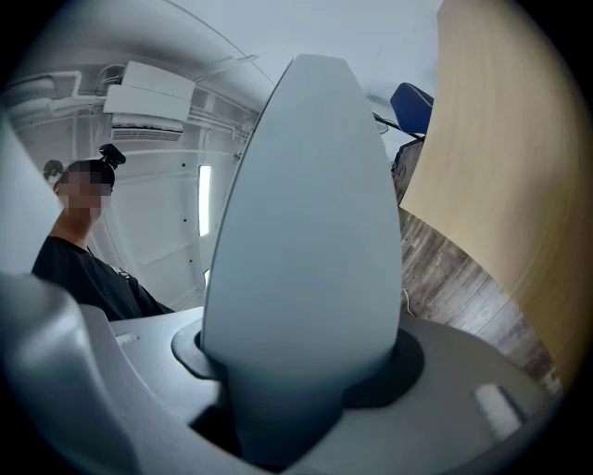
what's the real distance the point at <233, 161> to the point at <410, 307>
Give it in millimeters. roughly 3792 millimeters
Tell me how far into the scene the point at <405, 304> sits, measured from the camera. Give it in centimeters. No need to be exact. roughly 109 centimeters
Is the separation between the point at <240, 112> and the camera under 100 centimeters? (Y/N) N
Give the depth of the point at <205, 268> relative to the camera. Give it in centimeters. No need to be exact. roughly 331 centimeters
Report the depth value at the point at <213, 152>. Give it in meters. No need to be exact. roughly 2.22 meters
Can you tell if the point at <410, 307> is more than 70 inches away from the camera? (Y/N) N
